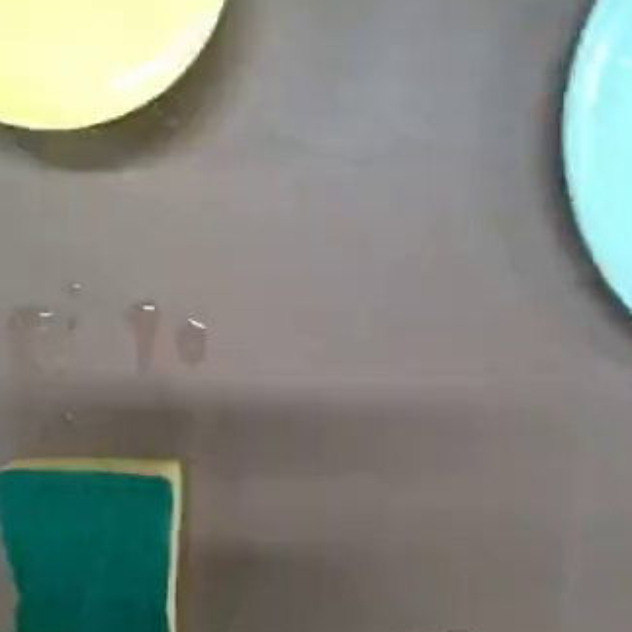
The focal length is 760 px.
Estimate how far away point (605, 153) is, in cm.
27.9
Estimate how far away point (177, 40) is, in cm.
26.7
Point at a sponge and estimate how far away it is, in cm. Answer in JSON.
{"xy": [90, 527], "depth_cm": 28.3}
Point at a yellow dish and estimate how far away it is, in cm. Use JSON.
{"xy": [42, 32], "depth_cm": 27.1}
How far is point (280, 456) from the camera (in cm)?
30.9
